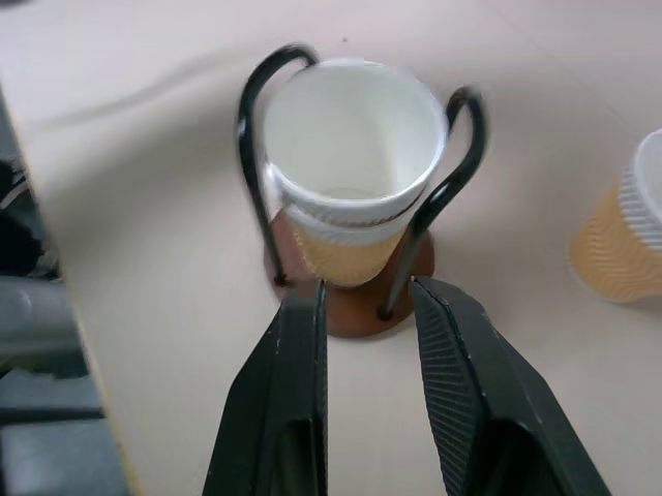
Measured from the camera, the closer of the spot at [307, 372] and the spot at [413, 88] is the spot at [307, 372].
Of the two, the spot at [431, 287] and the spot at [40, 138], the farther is the spot at [40, 138].
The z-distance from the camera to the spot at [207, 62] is 0.344 m.
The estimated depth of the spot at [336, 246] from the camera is 0.178 m.
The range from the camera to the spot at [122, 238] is 0.273 m.
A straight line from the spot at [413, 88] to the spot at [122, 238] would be 0.208 m long.
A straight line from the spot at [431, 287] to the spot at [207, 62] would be 0.328 m long.
